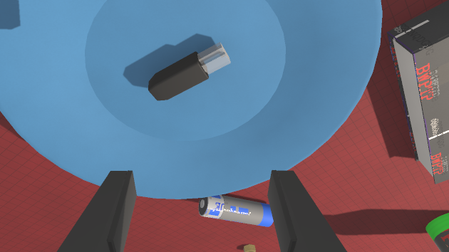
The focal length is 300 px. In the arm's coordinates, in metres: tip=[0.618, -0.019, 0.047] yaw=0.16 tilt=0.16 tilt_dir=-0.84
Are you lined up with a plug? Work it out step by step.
Plug: pixel (187, 73)
Going straight down, the gripper lands at: (190, 68)
Offset right in the picture ≈ -0.002 m
Offset up in the picture ≈ -0.004 m
Picture right, in the arm's axes = (cos(yaw), sin(yaw)) = (cos(0.16), sin(0.16)) = (0.987, 0.159)
Picture up, in the arm's axes = (-sin(yaw), cos(yaw)) = (-0.159, 0.987)
Move = offset right × picture right + offset up × picture up = -0.002 × (0.987, 0.159) + (-0.004) × (-0.159, 0.987) = (-0.001, -0.004) m
Goal = tip + move = (0.618, -0.019) + (-0.001, -0.004) = (0.617, -0.023) m
Length of the move = √((-0.001)² + (-0.004)²) = 0.004 m
Lined up (within 0.02 m)? 0.004 < 0.02, so yes
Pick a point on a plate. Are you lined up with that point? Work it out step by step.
Plate: pixel (156, 10)
Going straight down, the gripper lands at: (190, 68)
Offset right in the picture ≈ -0.016 m
Offset up in the picture ≈ 0.027 m
Picture right, in the arm's axes = (cos(yaw), sin(yaw)) = (cos(0.16), sin(0.16)) = (0.987, 0.159)
Picture up, in the arm's axes = (-sin(yaw), cos(yaw)) = (-0.159, 0.987)
Move = offset right × picture right + offset up × picture up = -0.016 × (0.987, 0.159) + 0.027 × (-0.159, 0.987) = (-0.020, 0.024) m
Goal = tip + move = (0.618, -0.019) + (-0.020, 0.024) = (0.598, 0.005) m
Length of the move = √((-0.020)² + 0.024²) = 0.031 m
Lined up (within 0.02 m)? 0.031 ≥ 0.02, so no
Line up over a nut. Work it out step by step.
Nut: pixel (249, 250)
Going straight down, the gripper lands at: (190, 68)
Offset right in the picture ≈ 0.062 m
Offset up in the picture ≈ -0.255 m
Picture right, in the arm's axes = (cos(yaw), sin(yaw)) = (cos(0.16), sin(0.16)) = (0.987, 0.159)
Picture up, in the arm's axes = (-sin(yaw), cos(yaw)) = (-0.159, 0.987)
Move = offset right × picture right + offset up × picture up = 0.062 × (0.987, 0.159) + (-0.255) × (-0.159, 0.987) = (0.102, -0.242) m
Goal = tip + move = (0.618, -0.019) + (0.102, -0.242) = (0.720, -0.261) m
Length of the move = √(0.102² + (-0.242)²) = 0.263 m
Lined up already (within 0.02 m)? 0.263 ≥ 0.02, so no
